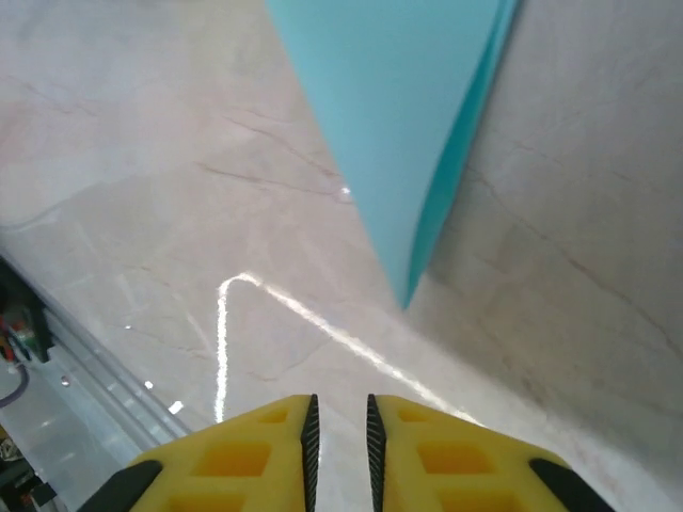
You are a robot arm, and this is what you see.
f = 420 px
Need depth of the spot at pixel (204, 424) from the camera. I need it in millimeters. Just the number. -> 212
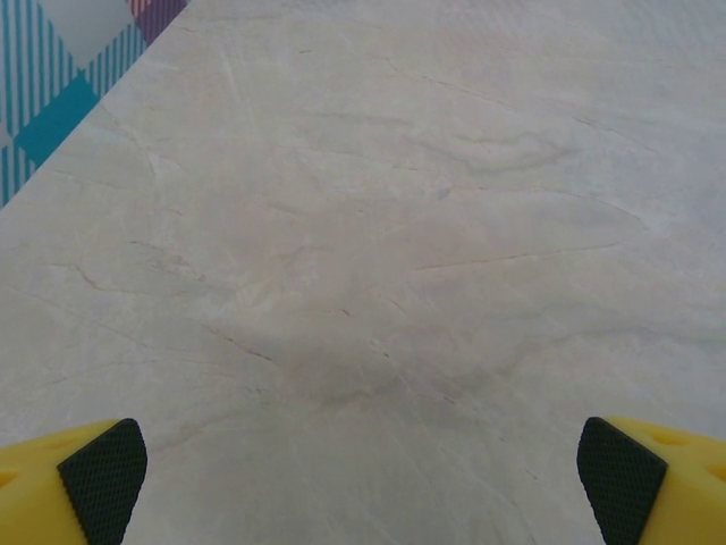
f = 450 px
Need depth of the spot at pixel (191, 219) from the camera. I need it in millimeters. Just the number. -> 250
